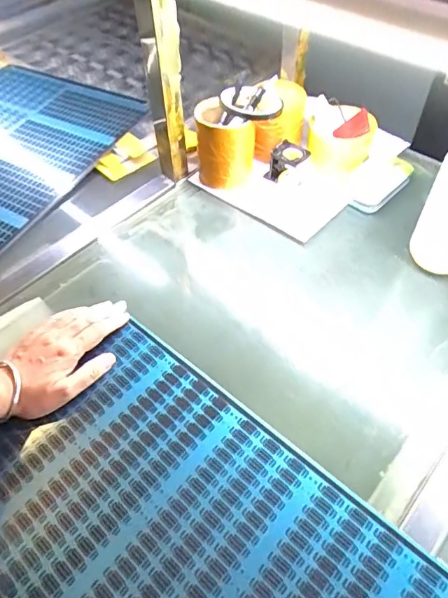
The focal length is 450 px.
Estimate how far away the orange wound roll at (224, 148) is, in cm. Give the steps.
Edges: (218, 96), (226, 189)
Physical size ≈ 13.0 cm
Size in pixels = √((226 − 218)² + (189 − 96)²) = 93 px
Distance = focal length × physical size / size in pixels = 450 × 13.0 / 93 = 62.9 cm
